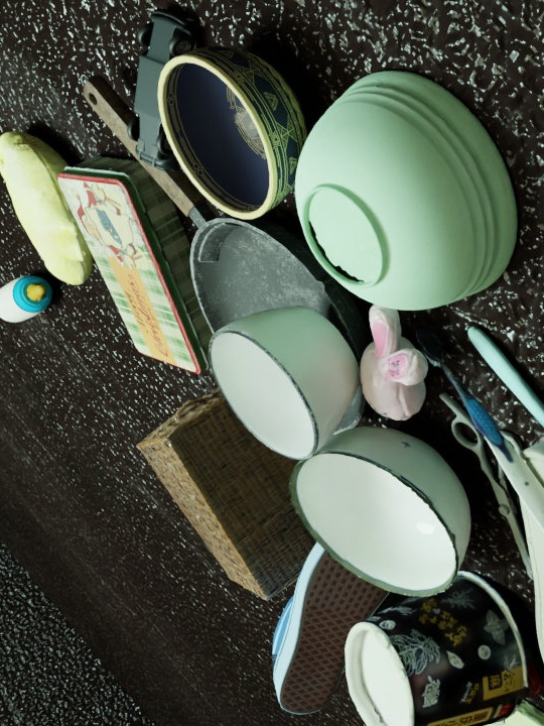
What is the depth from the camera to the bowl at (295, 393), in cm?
69.3
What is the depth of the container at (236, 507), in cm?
91.8
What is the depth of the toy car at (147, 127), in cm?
67.6
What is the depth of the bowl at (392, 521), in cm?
74.6
